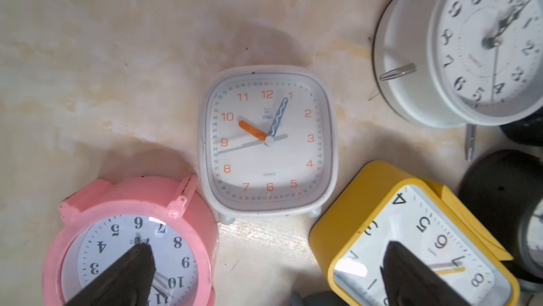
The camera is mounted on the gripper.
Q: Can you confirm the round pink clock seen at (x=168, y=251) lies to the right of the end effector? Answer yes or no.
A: no
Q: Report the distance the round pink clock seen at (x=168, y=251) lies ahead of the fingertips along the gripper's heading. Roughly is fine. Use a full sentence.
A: The gripper's remaining advance to be level with the round pink clock seen at (x=168, y=251) is 5 cm.
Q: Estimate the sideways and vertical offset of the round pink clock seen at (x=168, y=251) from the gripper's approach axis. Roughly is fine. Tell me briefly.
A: Move 7 cm to the left and 6 cm down.
